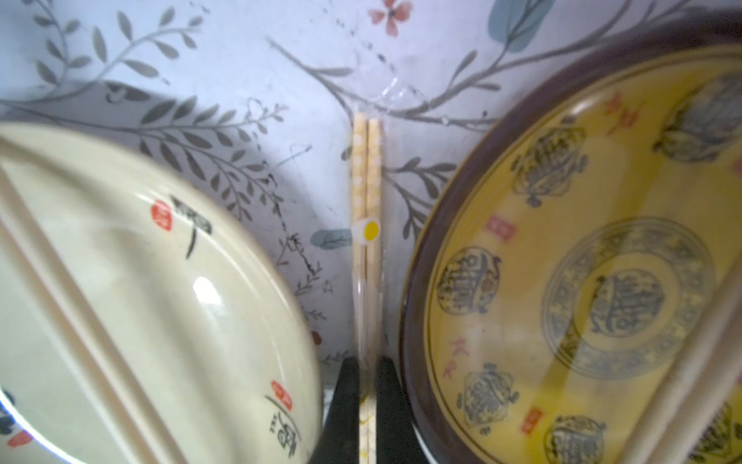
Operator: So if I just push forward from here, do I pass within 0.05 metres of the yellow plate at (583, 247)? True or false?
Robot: False
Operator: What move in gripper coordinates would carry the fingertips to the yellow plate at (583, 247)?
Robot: 0.068 metres to the right, then 0.046 metres up, then 0.009 metres forward
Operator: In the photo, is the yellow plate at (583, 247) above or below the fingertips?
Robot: Above
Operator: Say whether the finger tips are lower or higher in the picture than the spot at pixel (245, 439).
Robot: Higher
